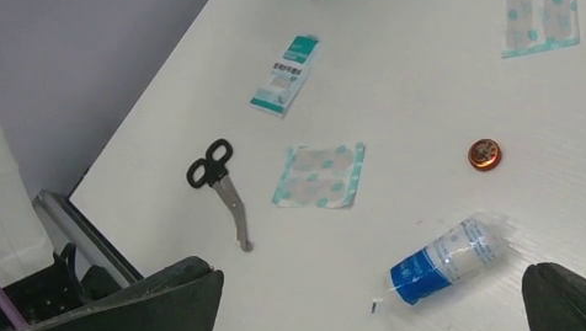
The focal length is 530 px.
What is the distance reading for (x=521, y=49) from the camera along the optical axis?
437 millimetres

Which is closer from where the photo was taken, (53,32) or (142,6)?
(53,32)

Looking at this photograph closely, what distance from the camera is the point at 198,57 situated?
0.70 m

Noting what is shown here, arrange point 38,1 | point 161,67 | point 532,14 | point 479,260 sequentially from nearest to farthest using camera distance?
point 479,260
point 532,14
point 38,1
point 161,67

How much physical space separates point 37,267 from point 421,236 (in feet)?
1.02

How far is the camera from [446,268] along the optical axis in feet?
1.19

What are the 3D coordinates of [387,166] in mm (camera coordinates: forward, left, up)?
(466, -85, -1)

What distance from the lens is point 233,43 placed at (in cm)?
67.3

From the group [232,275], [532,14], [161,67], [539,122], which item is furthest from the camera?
[161,67]

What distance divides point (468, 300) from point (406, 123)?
17.3cm

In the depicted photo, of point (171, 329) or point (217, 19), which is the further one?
point (217, 19)

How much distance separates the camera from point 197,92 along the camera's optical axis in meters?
0.67

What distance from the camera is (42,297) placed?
1.518ft

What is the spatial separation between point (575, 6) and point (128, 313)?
17.66 inches

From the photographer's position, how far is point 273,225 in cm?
51.3

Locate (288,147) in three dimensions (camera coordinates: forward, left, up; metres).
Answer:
(0.545, 0.002, 0.018)

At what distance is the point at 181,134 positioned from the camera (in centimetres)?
65.6

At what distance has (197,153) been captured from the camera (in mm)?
623

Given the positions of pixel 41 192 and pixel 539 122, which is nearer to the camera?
pixel 539 122

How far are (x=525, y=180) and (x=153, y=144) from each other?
45.2 cm

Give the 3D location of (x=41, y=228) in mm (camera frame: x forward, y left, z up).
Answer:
(461, 199, -52)

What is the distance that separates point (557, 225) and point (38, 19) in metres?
0.62

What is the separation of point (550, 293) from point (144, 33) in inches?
28.72
